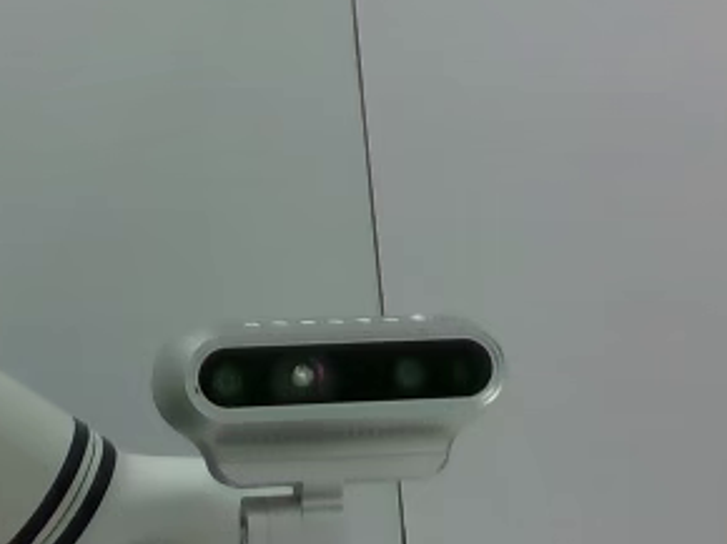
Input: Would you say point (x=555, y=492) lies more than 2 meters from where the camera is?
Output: no
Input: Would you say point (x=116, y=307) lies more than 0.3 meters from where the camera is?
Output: yes
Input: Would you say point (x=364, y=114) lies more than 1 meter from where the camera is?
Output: no
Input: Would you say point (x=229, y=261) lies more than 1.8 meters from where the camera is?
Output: no
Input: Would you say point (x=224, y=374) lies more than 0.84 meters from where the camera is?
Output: no
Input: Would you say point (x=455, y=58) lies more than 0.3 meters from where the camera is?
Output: yes
